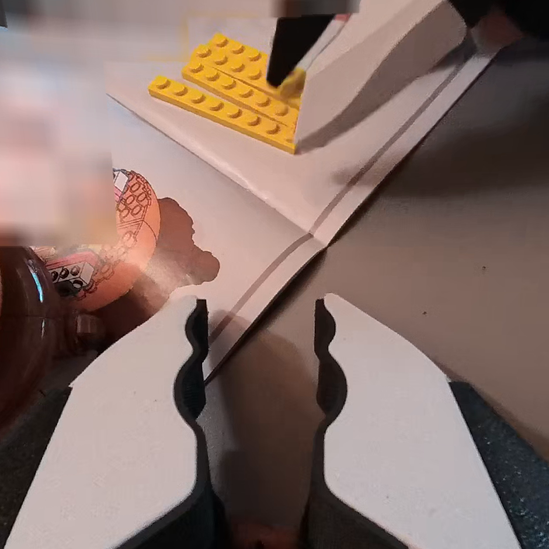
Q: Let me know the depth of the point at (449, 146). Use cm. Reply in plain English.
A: Relative to the camera, the point at (449, 146) sits at a depth of 17.7 centimeters.
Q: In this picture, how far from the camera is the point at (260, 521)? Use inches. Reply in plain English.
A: In this image, the depth of the point at (260, 521) is roughly 5.0 inches.
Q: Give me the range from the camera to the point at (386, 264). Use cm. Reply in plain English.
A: Relative to the camera, the point at (386, 264) sits at a depth of 15.9 centimeters.
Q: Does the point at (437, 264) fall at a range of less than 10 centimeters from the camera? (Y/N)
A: N
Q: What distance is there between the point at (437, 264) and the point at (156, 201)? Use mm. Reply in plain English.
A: The segment joining the point at (437, 264) and the point at (156, 201) has a length of 99 millimeters.
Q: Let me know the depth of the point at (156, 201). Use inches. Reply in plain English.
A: The range from the camera to the point at (156, 201) is 6.7 inches.
